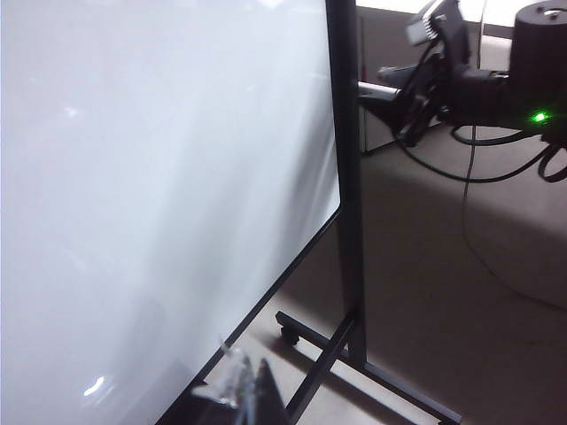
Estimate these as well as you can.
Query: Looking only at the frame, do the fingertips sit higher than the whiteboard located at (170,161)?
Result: No.
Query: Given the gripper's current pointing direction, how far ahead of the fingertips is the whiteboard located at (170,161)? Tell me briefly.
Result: 9.3in along the approach axis.
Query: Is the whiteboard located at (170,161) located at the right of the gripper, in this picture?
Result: no
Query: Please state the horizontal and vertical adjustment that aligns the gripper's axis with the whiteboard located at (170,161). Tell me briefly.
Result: Move 3.5in left and 1.6in down.
